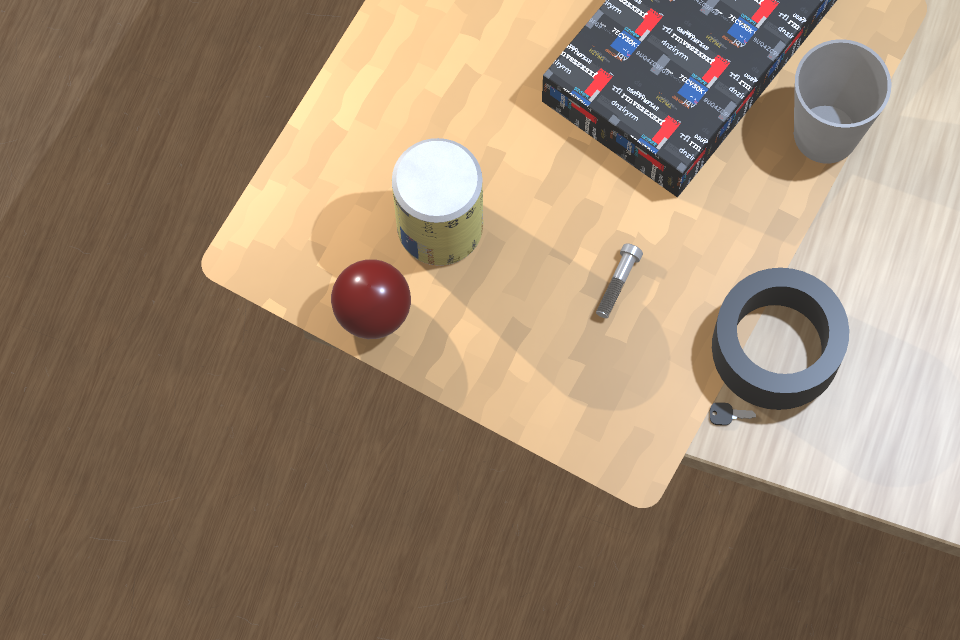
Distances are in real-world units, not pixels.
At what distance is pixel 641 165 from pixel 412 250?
211mm

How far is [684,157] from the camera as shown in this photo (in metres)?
1.939

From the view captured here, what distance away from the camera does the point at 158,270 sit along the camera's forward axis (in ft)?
8.880

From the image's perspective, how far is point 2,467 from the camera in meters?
2.631

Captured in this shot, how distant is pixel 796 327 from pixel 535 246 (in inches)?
9.13

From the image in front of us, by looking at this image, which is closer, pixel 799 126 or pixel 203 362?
pixel 799 126

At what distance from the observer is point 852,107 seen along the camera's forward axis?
199.3cm

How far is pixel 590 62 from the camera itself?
196.7cm

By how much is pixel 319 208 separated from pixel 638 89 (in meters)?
0.292

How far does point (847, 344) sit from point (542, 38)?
0.392 meters

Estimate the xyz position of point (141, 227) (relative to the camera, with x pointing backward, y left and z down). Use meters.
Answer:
(-2.724, 0.400, -0.109)

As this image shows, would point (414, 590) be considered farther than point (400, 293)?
Yes

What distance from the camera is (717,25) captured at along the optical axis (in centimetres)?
197.8

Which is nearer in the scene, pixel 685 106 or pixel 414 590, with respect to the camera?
pixel 685 106

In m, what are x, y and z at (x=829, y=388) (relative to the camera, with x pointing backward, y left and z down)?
(-1.932, -0.293, 0.057)

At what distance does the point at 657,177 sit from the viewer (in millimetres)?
1980

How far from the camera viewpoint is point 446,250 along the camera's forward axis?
1.932 metres
